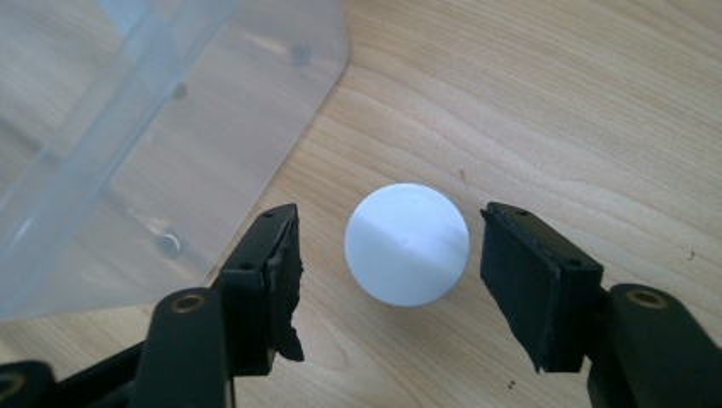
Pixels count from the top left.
By my estimate, the small bottle is 4.7 inches from the camera.
The small bottle is roughly 1.6 inches across.
